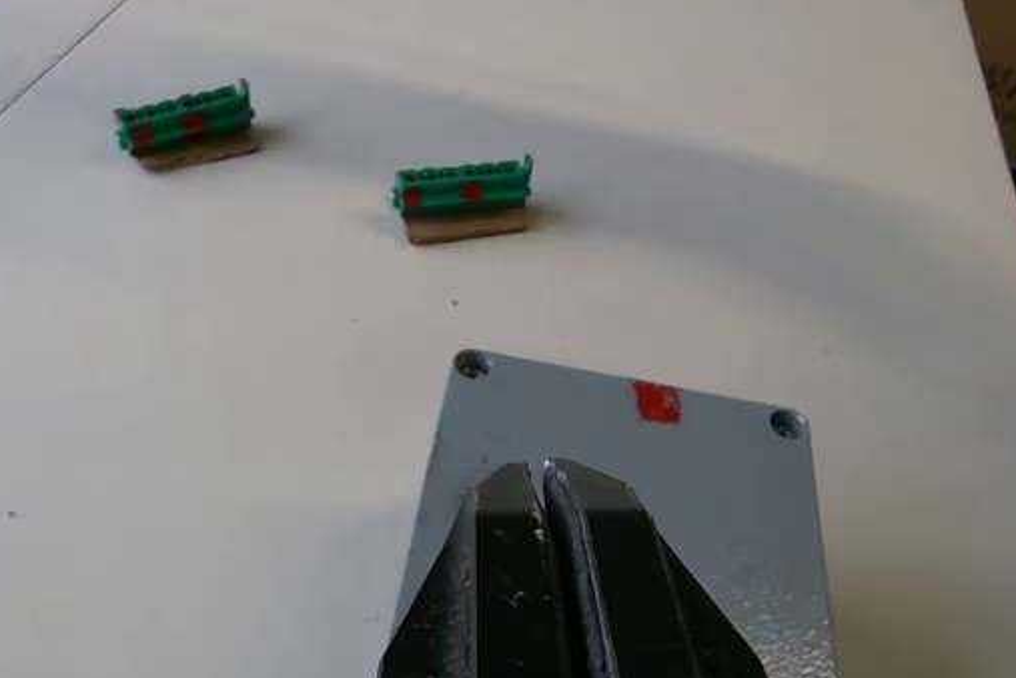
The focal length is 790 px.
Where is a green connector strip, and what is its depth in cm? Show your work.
Pixel: (429, 191)
Edge pixels: (394, 197), (529, 180)
Span in pixels = √((529 − 394)² + (197 − 180)²) = 136 px
Actual span ≈ 4.7 cm
Distance from the camera = focal length × actual span / span in pixels = 790 × 4.7 / 136 = 27.3 cm
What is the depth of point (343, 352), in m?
0.237
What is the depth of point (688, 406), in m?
0.166
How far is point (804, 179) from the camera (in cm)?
31.1
